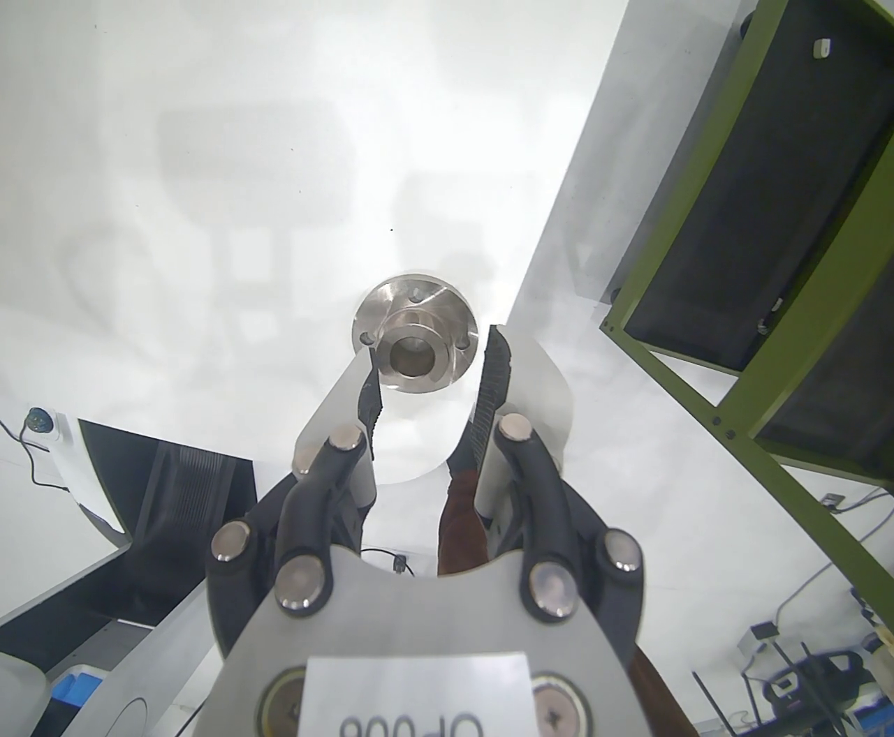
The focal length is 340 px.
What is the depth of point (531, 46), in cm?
10.5
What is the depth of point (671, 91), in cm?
60.3
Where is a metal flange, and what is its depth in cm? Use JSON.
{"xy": [416, 334], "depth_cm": 13.4}
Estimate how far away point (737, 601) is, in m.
1.40
